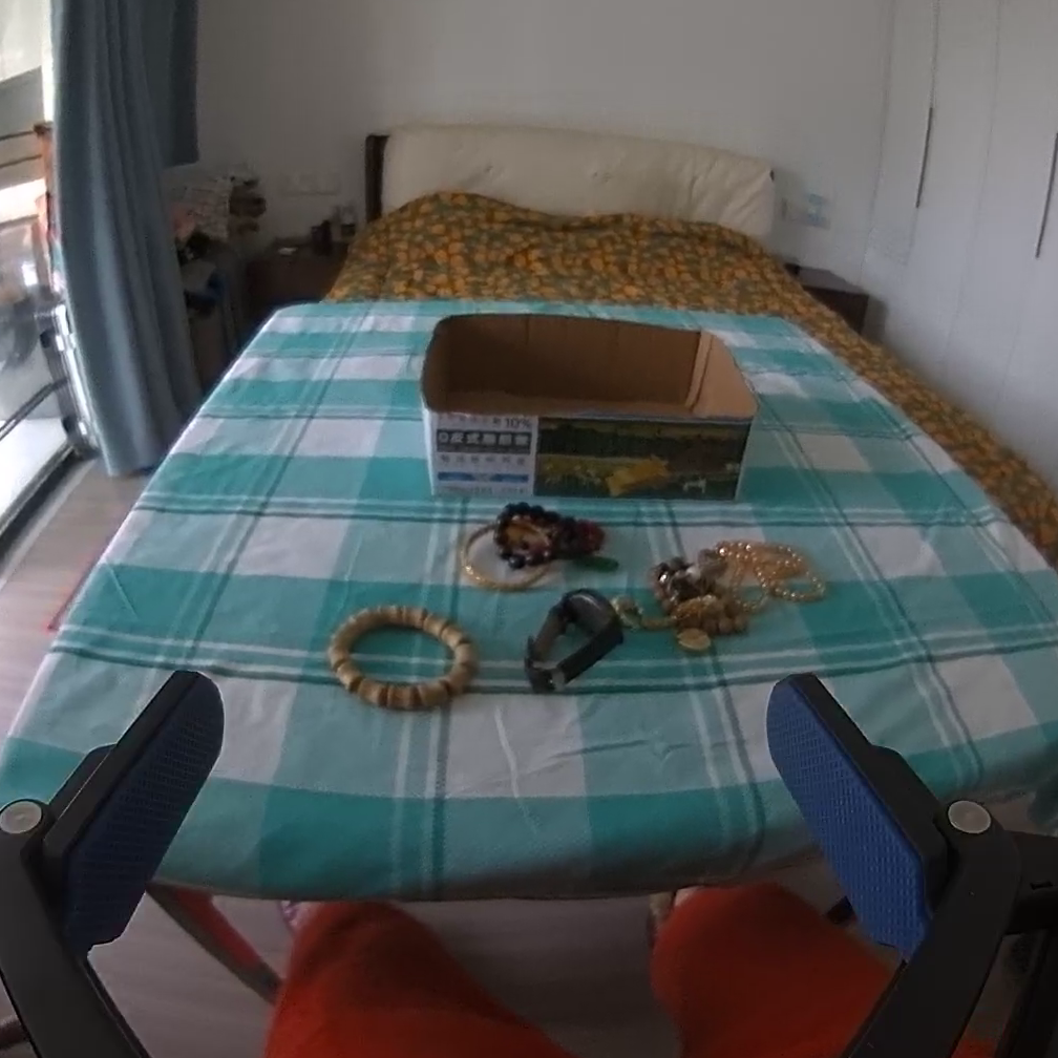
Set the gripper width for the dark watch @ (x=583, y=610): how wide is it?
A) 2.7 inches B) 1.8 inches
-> A)
